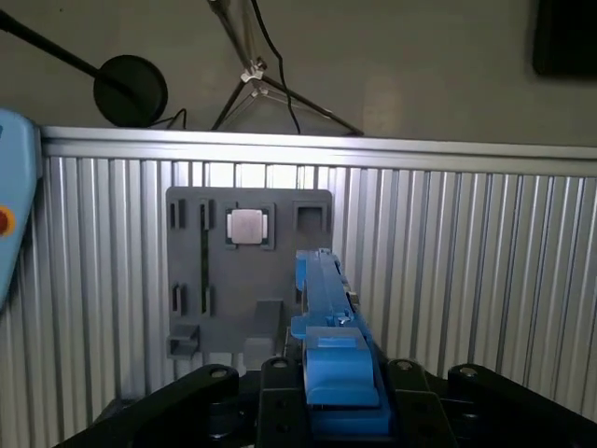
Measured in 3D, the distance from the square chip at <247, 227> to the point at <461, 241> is 274 millimetres.
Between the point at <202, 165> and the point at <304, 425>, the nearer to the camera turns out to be the point at <304, 425>.
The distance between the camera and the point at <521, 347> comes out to 492 millimetres.
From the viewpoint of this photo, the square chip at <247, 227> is 450 millimetres away.
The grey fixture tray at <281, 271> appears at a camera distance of 471 millimetres.
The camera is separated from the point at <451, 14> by 1220 millimetres.
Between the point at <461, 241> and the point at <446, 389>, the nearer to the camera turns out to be the point at <446, 389>.
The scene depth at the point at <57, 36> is 1243 millimetres.
